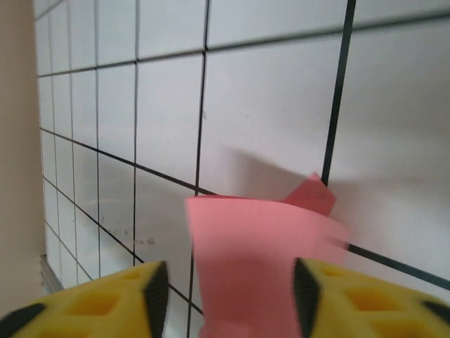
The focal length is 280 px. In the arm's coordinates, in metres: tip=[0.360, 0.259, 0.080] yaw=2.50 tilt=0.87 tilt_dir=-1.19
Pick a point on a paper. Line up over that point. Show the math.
Paper: at (250, 299)
Where the gripper would land: (326, 232)
Gap right in the picture ≈ -0.046 m
Gap up in the picture ≈ -0.050 m
Picture right, in the arm's axes = (cos(yaw), sin(yaw)) = (cos(2.50), sin(2.50)) = (-0.801, 0.598)
Picture up, in the arm's axes = (-sin(yaw), cos(yaw)) = (-0.598, -0.801)
Move = gap right × picture right + gap up × picture up = -0.046 × (-0.801, 0.598) + (-0.050) × (-0.598, -0.801) = (0.067, 0.013) m
New position = tip + move = (0.360, 0.259) + (0.067, 0.013) = (0.427, 0.272) m
Distance to move = √(0.067² + 0.013²) = 0.068 m
Lined up before the move (within 0.02 m)? 0.068 ≥ 0.02, so no
